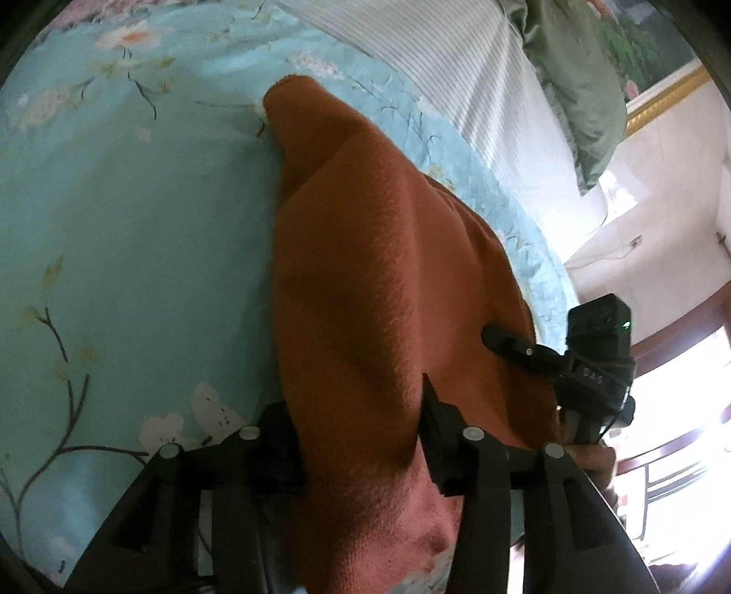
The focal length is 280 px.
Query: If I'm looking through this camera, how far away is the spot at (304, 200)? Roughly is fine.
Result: The camera is 11 cm from the spot at (304, 200).
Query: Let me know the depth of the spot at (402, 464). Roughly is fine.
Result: It's 8 cm away.
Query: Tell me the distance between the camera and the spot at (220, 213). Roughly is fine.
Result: That's 12 cm.
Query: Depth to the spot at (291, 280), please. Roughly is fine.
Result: It's 10 cm away.
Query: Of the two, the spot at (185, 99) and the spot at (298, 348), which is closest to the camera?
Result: It looks like the spot at (298, 348) is nearer.
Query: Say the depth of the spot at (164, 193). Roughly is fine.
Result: Roughly 10 cm from the viewpoint.
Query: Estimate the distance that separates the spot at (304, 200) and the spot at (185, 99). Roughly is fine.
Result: That's roughly 14 cm.
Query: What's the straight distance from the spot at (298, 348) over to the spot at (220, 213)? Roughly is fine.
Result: About 8 cm apart.
